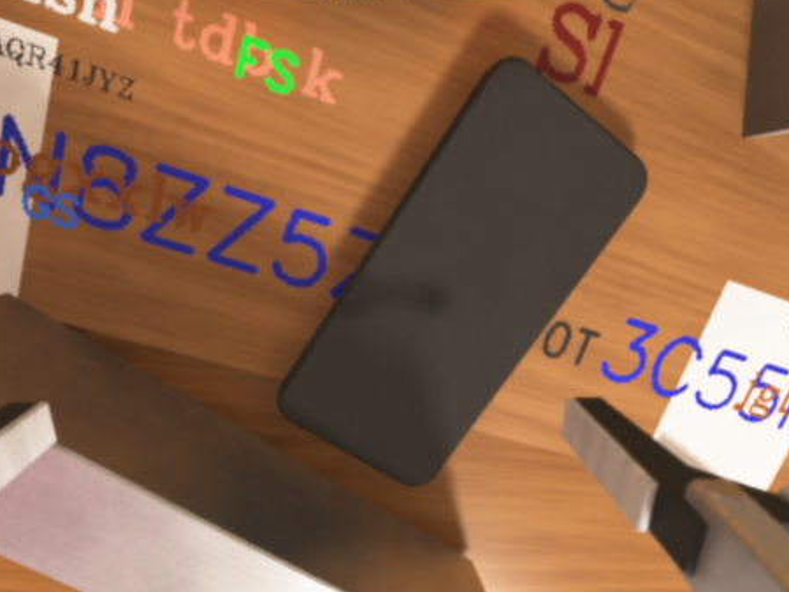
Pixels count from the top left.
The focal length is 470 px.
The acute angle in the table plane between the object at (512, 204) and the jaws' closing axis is 56 degrees.
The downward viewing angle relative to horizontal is 78 degrees.
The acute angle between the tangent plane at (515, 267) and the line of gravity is 90 degrees.
